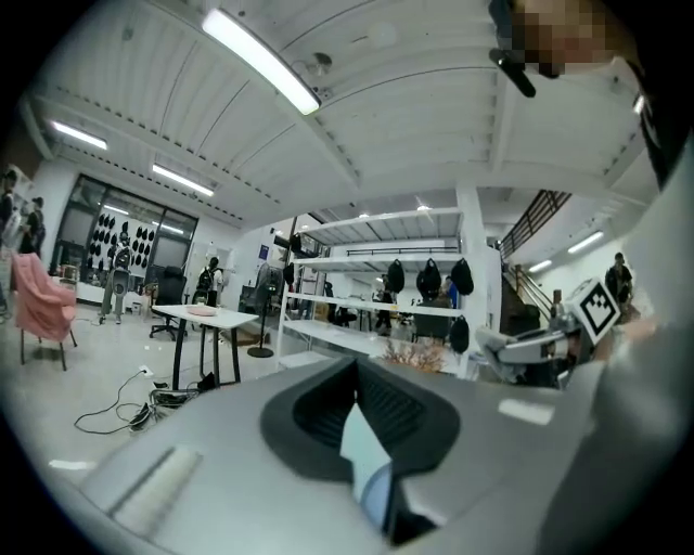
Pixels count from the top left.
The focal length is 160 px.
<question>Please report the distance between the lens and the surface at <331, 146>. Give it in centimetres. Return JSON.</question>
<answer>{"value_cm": 168}</answer>
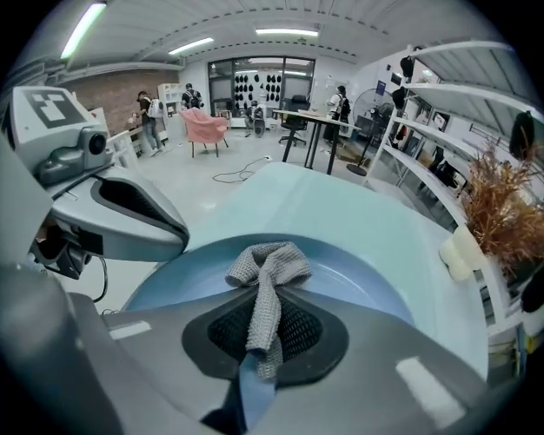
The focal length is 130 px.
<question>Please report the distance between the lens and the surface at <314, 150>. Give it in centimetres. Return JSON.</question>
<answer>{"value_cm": 117}</answer>
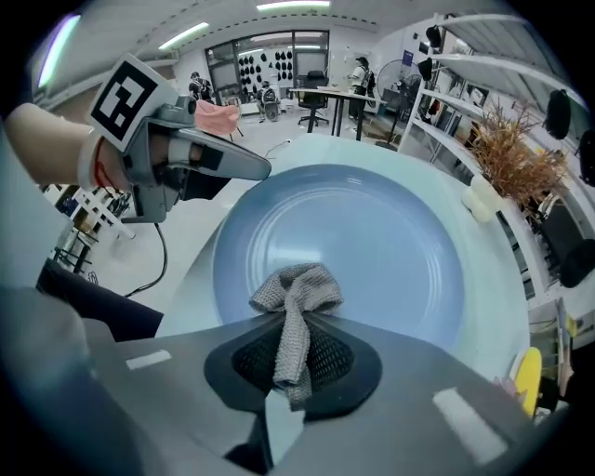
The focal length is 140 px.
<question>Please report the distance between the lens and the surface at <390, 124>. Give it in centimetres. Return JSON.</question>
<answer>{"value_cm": 215}</answer>
